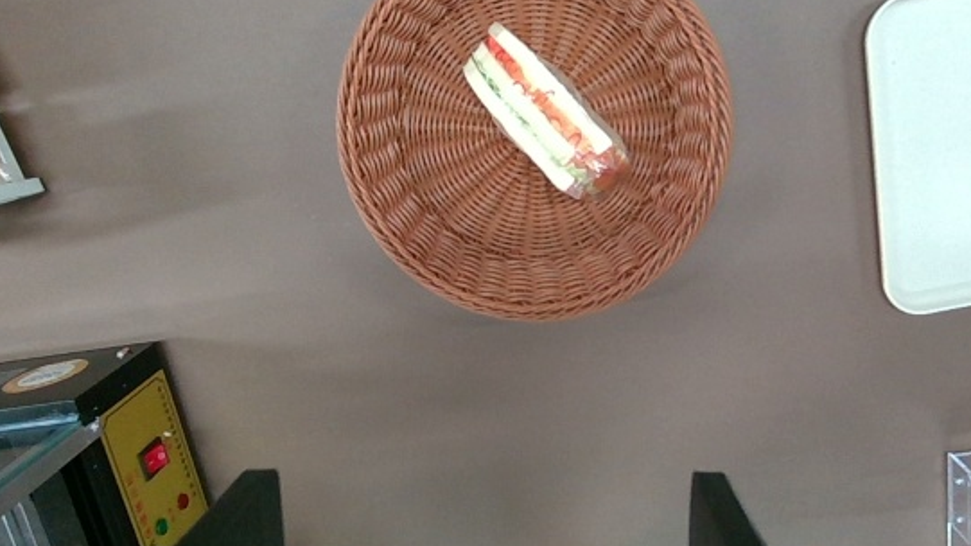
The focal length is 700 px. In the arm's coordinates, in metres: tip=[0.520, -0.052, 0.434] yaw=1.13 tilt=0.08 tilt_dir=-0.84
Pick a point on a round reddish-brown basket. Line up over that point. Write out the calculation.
Round reddish-brown basket: at (413, 178)
Where the gripper would land: (541, 200)
Offset right in the picture ≈ -0.105 m
Offset up in the picture ≈ 0.018 m
Picture right, in the arm's axes = (cos(yaw), sin(yaw)) = (cos(1.13), sin(1.13)) = (0.427, 0.904)
Picture up, in the arm's axes = (-sin(yaw), cos(yaw)) = (-0.904, 0.427)
Move = offset right · picture right + offset up · picture up = -0.105 · (0.427, 0.904) + 0.018 · (-0.904, 0.427) = (-0.061, -0.087) m
Target = tip + move = (0.520, -0.052) + (-0.061, -0.087) = (0.459, -0.139) m
Distance to move = √((-0.061)² + (-0.087)²) = 0.106 m
Lined up already (within 0.02 m)? 0.106 ≥ 0.02, so no
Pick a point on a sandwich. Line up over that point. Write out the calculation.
Sandwich: at (544, 110)
Where the gripper would land: (541, 200)
Offset right in the picture ≈ 0.005 m
Offset up in the picture ≈ 0.074 m
Picture right, in the arm's axes = (cos(yaw), sin(yaw)) = (cos(1.13), sin(1.13)) = (0.427, 0.904)
Picture up, in the arm's axes = (-sin(yaw), cos(yaw)) = (-0.904, 0.427)
Move = offset right · picture right + offset up · picture up = 0.005 · (0.427, 0.904) + 0.074 · (-0.904, 0.427) = (-0.065, 0.036) m
Target = tip + move = (0.520, -0.052) + (-0.065, 0.036) = (0.455, -0.016) m
Distance to move = √((-0.065)² + 0.036²) = 0.074 m
Lined up already (within 0.02 m)? 0.074 ≥ 0.02, so no
